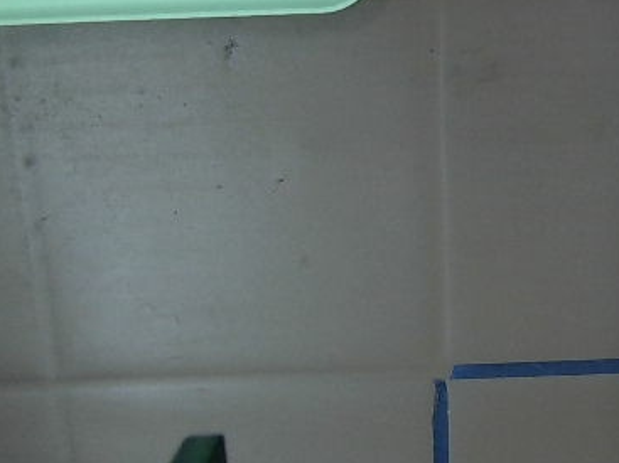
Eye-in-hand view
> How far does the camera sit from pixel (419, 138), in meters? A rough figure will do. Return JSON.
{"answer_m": 0.46}
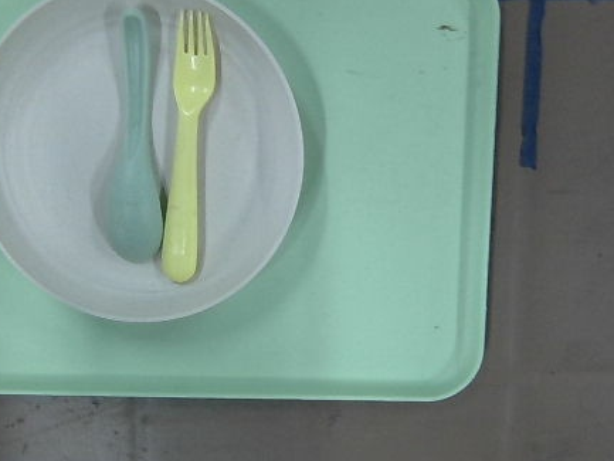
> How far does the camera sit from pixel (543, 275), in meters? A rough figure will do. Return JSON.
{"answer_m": 0.42}
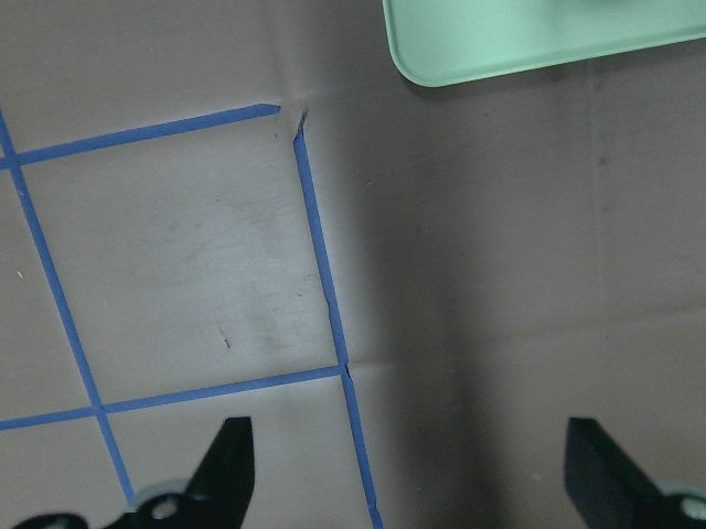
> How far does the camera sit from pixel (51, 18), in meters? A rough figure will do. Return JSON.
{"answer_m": 0.40}
